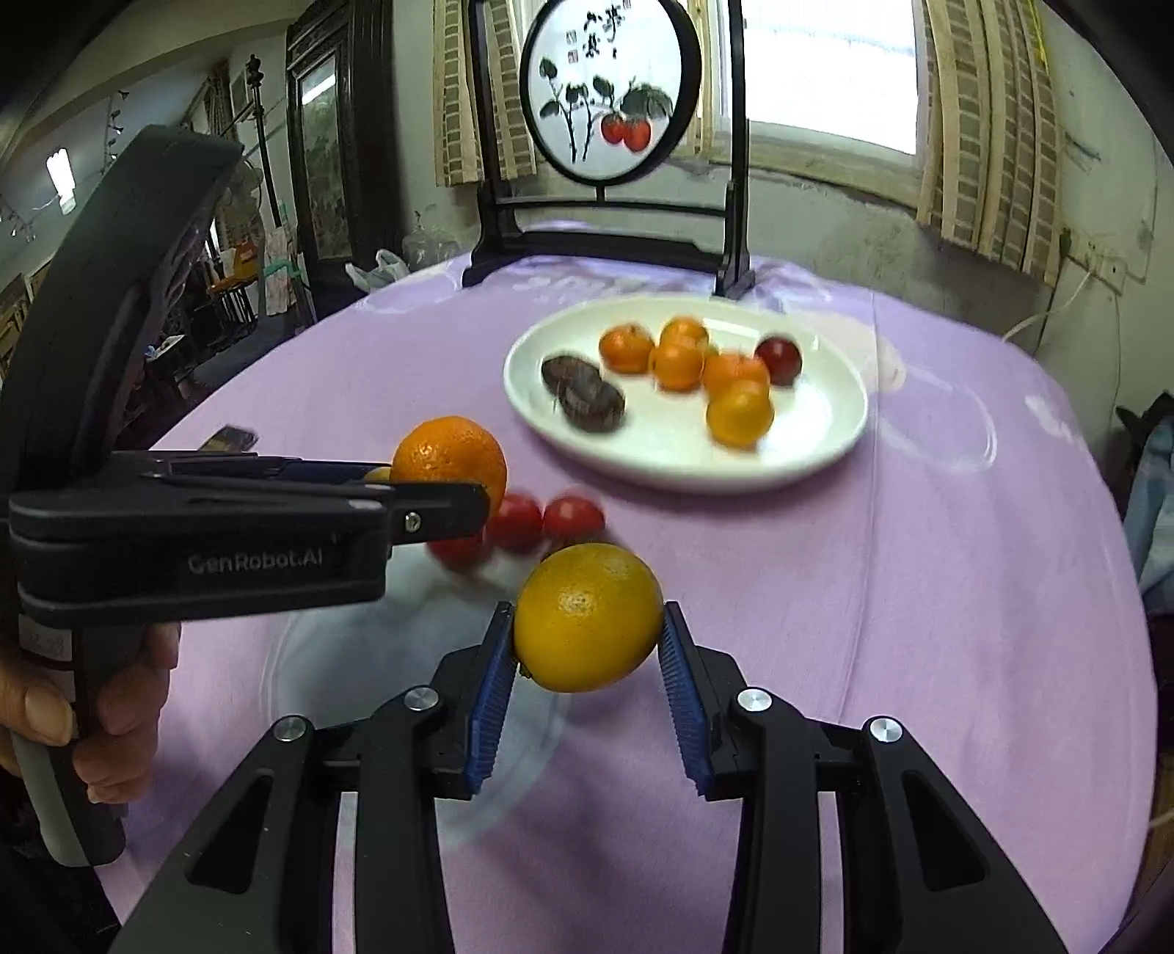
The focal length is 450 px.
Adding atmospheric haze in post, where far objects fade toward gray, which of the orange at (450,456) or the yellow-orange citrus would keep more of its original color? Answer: The yellow-orange citrus
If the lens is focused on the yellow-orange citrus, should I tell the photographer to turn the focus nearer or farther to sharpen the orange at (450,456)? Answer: Farther
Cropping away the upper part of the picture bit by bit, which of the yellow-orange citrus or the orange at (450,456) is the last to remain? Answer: The yellow-orange citrus
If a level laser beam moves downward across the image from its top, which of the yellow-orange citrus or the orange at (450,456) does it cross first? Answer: The orange
